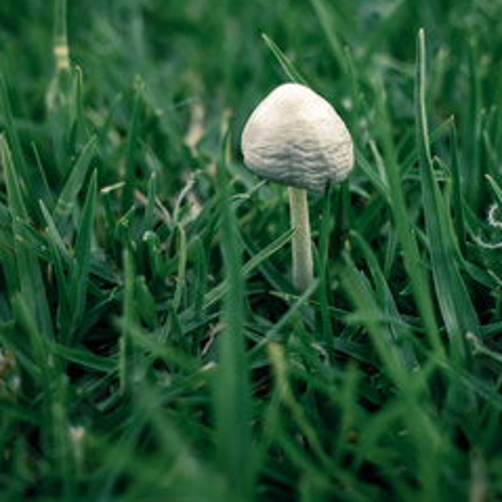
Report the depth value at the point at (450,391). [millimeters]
About 208 mm.

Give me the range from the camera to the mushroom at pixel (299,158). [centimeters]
About 20.9 cm.

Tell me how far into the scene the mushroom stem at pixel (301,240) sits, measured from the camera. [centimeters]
About 22.9 cm.

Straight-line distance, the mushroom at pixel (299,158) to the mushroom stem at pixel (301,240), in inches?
About 1.0 in.

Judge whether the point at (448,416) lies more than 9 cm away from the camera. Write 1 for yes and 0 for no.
1

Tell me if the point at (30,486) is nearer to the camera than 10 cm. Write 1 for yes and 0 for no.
0

